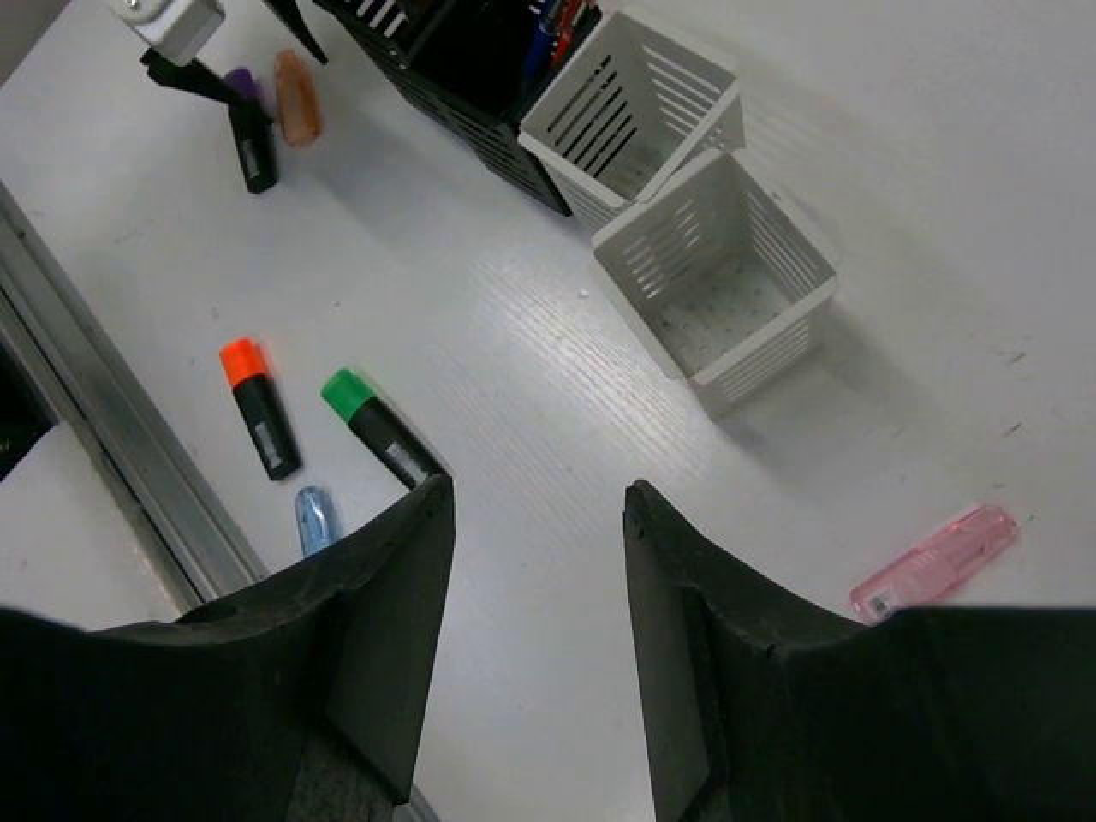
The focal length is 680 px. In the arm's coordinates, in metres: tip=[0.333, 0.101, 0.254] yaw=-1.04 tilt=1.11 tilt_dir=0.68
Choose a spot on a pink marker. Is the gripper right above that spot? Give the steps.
Pink marker: at (953, 555)
Going straight down, the gripper lands at: (678, 531)
Gap right in the picture ≈ 0.133 m
Gap up in the picture ≈ -0.013 m
Picture right, in the arm's axes = (cos(yaw), sin(yaw)) = (cos(-1.04), sin(-1.04)) = (0.506, -0.862)
Picture up, in the arm's axes = (-sin(yaw), cos(yaw)) = (0.862, 0.506)
Move = gap right * picture right + gap up * picture up = 0.133 * (0.506, -0.862) + (-0.013) * (0.862, 0.506) = (0.056, -0.121) m
Goal = tip + move = (0.333, 0.101) + (0.056, -0.121) = (0.389, -0.020) m
Distance to move = sqrt(0.056^2 + (-0.121)^2) = 0.133 m
Lined up (within 0.02 m)? 0.133 >= 0.02, so no
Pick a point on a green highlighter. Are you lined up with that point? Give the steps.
Green highlighter: at (348, 394)
Going straight down, the gripper lands at: (678, 531)
Gap right in the picture ≈ -0.209 m
Gap up in the picture ≈ 0.087 m
Picture right, in the arm's axes = (cos(yaw), sin(yaw)) = (cos(-1.04), sin(-1.04)) = (0.506, -0.862)
Picture up, in the arm's axes = (-sin(yaw), cos(yaw)) = (0.862, 0.506)
Move = gap right * picture right + gap up * picture up = -0.209 * (0.506, -0.862) + 0.087 * (0.862, 0.506) = (-0.031, 0.224) m
Goal = tip + move = (0.333, 0.101) + (-0.031, 0.224) = (0.302, 0.325) m
Distance to move = sqrt((-0.031)^2 + 0.224^2) = 0.226 m
Lined up (within 0.02 m)? 0.226 >= 0.02, so no
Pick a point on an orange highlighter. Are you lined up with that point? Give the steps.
Orange highlighter: at (242, 358)
Going straight down, the gripper lands at: (678, 531)
Gap right in the picture ≈ -0.299 m
Gap up in the picture ≈ 0.119 m
Picture right, in the arm's axes = (cos(yaw), sin(yaw)) = (cos(-1.04), sin(-1.04)) = (0.506, -0.862)
Picture up, in the arm's axes = (-sin(yaw), cos(yaw)) = (0.862, 0.506)
Move = gap right * picture right + gap up * picture up = -0.299 * (0.506, -0.862) + 0.119 * (0.862, 0.506) = (-0.049, 0.318) m
Goal = tip + move = (0.333, 0.101) + (-0.049, 0.318) = (0.284, 0.419) m
Distance to move = sqrt((-0.049)^2 + 0.318^2) = 0.322 m
Lined up (within 0.02 m)? 0.322 >= 0.02, so no
